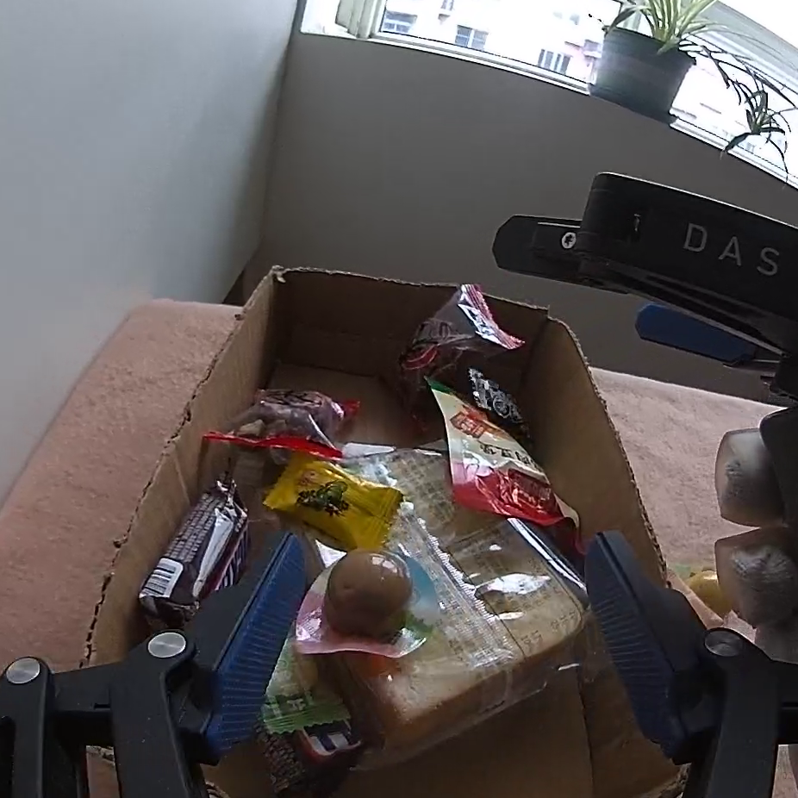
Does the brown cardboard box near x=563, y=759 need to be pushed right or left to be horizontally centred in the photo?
left
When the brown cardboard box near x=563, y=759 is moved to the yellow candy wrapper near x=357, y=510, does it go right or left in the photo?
left
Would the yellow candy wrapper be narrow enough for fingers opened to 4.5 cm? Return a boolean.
true
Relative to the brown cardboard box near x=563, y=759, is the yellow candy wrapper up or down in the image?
up
